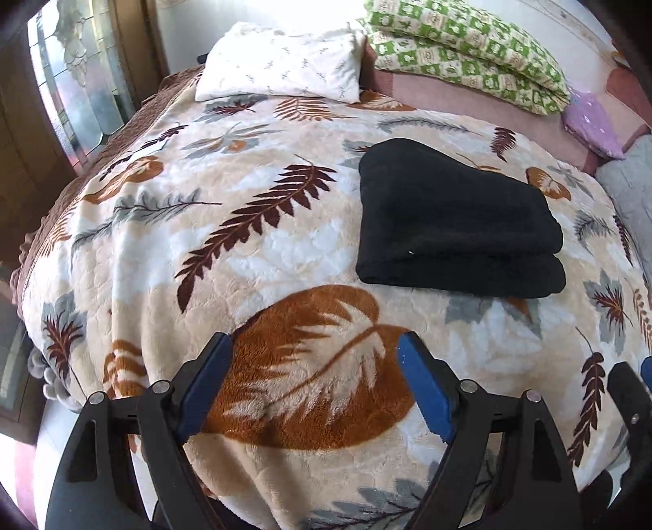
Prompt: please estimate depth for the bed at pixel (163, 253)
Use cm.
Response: 20.2 cm

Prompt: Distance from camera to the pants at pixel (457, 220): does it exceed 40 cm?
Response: no

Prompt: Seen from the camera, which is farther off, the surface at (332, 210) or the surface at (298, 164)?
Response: the surface at (298, 164)

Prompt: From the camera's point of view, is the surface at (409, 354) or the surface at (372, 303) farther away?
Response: the surface at (372, 303)

